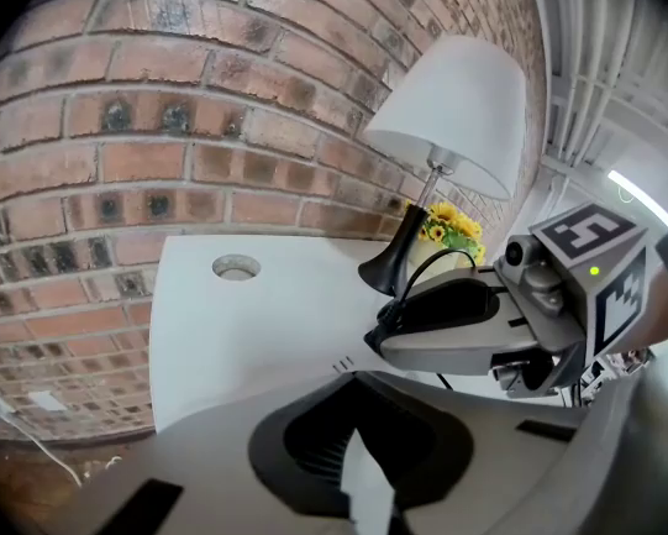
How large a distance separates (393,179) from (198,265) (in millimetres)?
423

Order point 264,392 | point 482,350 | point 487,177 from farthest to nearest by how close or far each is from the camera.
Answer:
point 487,177 → point 264,392 → point 482,350

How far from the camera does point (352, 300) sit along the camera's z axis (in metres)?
0.236

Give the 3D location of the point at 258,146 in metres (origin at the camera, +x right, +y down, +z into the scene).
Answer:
(-0.108, -0.172, 0.234)

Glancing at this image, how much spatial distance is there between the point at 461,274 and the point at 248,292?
21.1 cm

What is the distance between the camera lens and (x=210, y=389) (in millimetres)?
100

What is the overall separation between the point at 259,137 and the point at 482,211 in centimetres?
124.0

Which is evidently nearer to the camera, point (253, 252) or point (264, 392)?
point (264, 392)

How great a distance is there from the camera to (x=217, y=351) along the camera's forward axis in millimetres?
126

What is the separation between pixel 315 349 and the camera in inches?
6.18

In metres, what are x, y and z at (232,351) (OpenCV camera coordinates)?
(-0.081, 0.065, 0.130)

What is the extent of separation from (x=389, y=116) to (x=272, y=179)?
191 millimetres

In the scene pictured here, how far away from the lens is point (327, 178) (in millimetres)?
326

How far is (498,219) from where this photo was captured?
1.337 meters

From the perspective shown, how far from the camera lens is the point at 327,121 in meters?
0.260

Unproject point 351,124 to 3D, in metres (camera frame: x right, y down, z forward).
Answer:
(0.026, -0.249, 0.281)

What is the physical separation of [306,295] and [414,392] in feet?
0.540

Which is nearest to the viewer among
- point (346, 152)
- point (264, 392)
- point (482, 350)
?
point (482, 350)

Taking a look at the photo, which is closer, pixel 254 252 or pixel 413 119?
pixel 413 119

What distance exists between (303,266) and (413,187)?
392 mm

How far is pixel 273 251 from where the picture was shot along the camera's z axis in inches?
11.09

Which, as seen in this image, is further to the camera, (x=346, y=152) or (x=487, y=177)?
(x=346, y=152)

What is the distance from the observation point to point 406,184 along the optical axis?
17.65 inches
